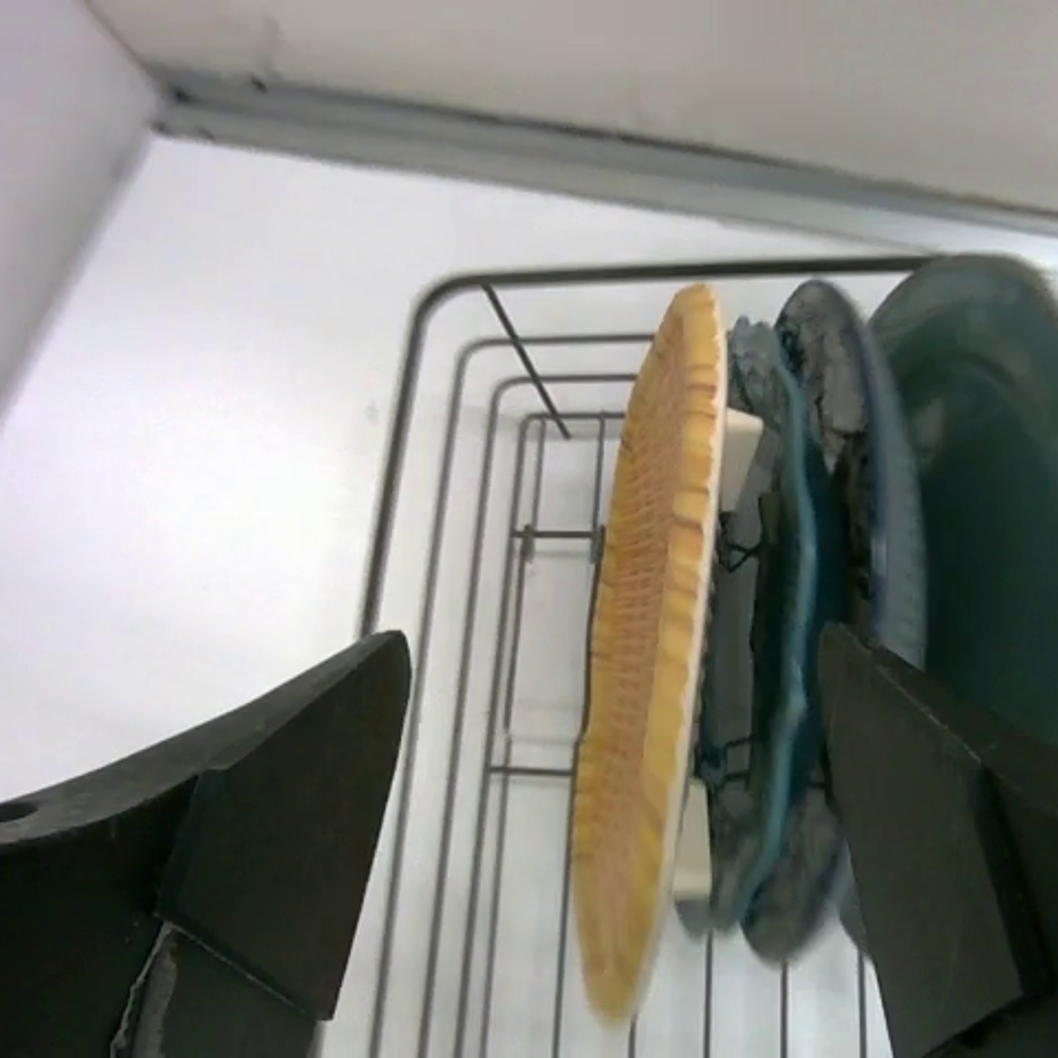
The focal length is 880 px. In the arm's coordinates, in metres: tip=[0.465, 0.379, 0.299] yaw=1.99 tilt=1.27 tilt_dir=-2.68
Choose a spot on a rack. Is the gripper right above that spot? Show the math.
Rack: pixel (479, 964)
Where the gripper would land: (652, 703)
Offset right in the image ≈ -0.110 m
Offset up in the image ≈ -0.065 m
Image right, in the arm's axes = (cos(yaw), sin(yaw)) = (cos(1.99), sin(1.99)) = (-0.407, 0.913)
Image up, in the arm's axes = (-sin(yaw), cos(yaw)) = (-0.913, -0.407)
Move = offset right × image right + offset up × image up = -0.110 × (-0.407, 0.913) + (-0.065) × (-0.913, -0.407) = (0.104, -0.074) m
Target = tip + move = (0.465, 0.379) + (0.104, -0.074) = (0.569, 0.305) m
Length of the move = √(0.104² + (-0.074)²) = 0.128 m
Lined up (within 0.02 m)? 0.128 ≥ 0.02, so no
